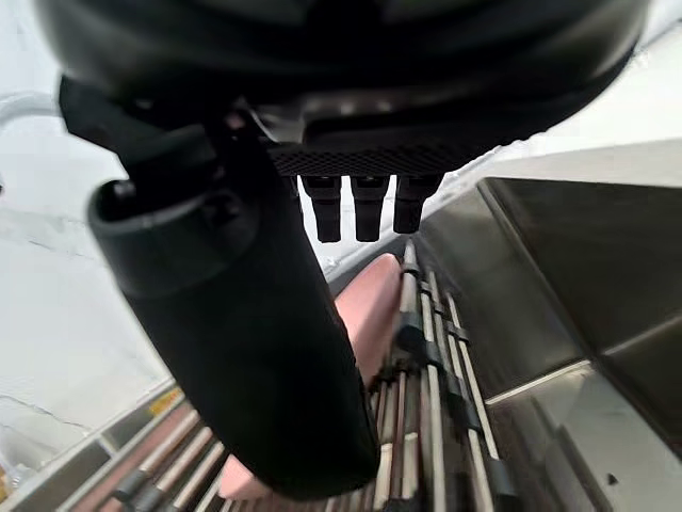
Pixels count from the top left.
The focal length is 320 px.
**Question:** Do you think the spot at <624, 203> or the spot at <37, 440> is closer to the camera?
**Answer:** The spot at <624, 203>, I think.

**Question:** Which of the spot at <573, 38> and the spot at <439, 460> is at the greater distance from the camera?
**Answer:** That's the spot at <439, 460>.

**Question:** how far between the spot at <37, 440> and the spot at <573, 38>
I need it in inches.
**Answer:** That's roughly 45.6 in.

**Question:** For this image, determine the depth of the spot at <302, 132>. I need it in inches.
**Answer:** About 2.4 in from the camera.

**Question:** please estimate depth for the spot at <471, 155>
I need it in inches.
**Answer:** Somewhere near 2.8 in.

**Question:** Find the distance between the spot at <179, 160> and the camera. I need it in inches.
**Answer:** Depth: 2.0 in.

